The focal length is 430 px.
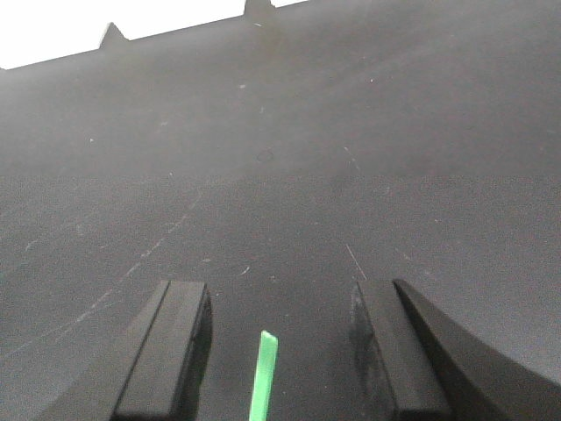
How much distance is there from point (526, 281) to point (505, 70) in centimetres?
14.8

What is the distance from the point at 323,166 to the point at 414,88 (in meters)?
0.085

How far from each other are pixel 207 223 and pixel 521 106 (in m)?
0.206

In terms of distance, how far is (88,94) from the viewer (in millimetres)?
410

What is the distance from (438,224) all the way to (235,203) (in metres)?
0.125

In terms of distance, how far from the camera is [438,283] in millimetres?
217

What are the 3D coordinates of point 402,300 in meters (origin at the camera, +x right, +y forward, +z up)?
(0.028, 0.100, -0.024)

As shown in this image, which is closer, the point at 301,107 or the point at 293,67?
the point at 301,107

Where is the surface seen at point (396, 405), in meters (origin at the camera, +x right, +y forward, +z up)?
(0.019, 0.073, -0.035)

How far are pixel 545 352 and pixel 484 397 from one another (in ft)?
0.506

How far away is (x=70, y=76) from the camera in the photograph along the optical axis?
43.8cm

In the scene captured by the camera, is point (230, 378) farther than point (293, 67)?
No

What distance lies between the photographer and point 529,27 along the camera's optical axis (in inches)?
11.80

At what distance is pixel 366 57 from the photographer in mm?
329

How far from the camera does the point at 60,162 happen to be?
14.22 inches

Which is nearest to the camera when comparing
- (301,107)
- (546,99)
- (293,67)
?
(546,99)

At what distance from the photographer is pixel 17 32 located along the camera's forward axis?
1.425 ft

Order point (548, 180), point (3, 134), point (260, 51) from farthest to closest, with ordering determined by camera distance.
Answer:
point (3, 134)
point (260, 51)
point (548, 180)

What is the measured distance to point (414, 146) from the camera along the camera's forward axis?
10.60 inches

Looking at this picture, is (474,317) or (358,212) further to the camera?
(358,212)

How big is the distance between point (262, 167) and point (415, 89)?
11.7 cm

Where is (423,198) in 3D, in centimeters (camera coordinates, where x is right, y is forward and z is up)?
(8.1, 24.7, -0.1)

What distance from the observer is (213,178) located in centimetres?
30.2
